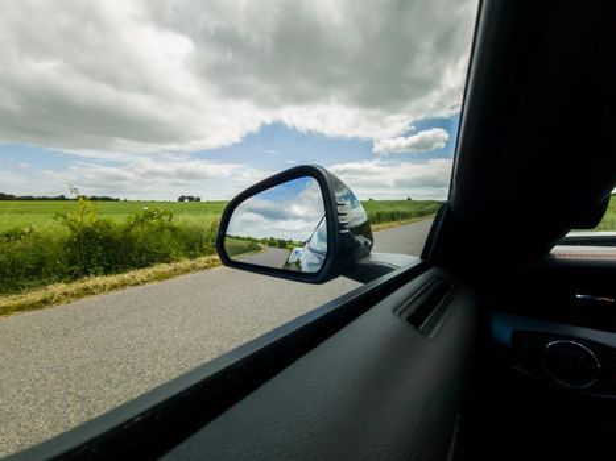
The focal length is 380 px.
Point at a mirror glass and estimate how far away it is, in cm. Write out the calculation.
Position in the image: (281, 228)
Edge pixels: (224, 248), (325, 214)
Apparent size = √((325 − 224)² + (248 − 214)²) = 107 px
True size ≈ 15.2 cm
Depth = focal length × true size / apparent size = 380 × 15.2 / 107 = 54.0 cm
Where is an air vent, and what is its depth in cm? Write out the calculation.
Position in the image: (428, 306)
Edge pixels: (412, 324), (447, 282)
Apparent size = √((447 − 412)² + (324 − 282)²) = 55 px
True size ≈ 6.6 cm
Depth = focal length × true size / apparent size = 380 × 6.6 / 55 = 45.6 cm
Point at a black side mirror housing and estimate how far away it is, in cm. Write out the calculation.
Position in the image: (296, 246)
Edge pixels: (222, 217), (414, 260)
Apparent size = √((414 − 222)² + (260 − 217)²) = 197 px
True size ≈ 26.2 cm
Depth = focal length × true size / apparent size = 380 × 26.2 / 197 = 50.5 cm
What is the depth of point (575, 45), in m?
0.316
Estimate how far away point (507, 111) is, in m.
0.369
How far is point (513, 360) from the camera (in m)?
0.477
